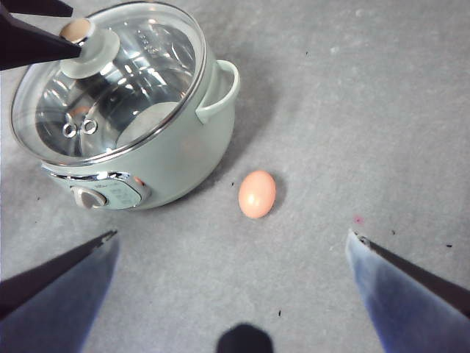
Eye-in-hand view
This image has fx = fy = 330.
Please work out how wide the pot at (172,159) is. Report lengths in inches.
8.9 in
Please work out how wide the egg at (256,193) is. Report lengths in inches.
1.7 in
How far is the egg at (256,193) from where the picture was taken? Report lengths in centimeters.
37.5 cm
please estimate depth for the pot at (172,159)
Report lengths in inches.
13.9 in
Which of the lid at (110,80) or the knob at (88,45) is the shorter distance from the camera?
the knob
